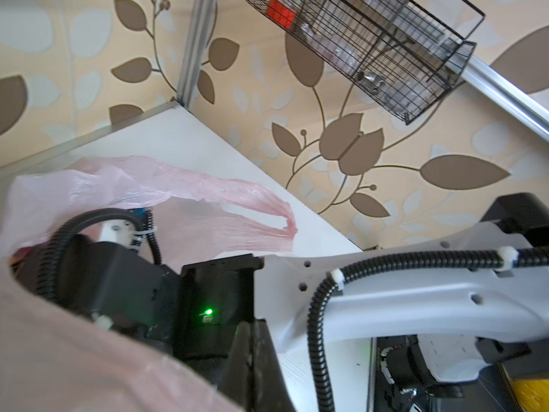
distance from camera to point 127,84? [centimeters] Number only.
47.7
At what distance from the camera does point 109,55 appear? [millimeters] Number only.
407
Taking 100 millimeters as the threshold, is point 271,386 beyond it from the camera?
no
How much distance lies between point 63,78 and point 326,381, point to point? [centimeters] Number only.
53.4
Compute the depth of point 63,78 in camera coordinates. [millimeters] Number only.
356
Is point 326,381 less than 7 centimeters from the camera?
no
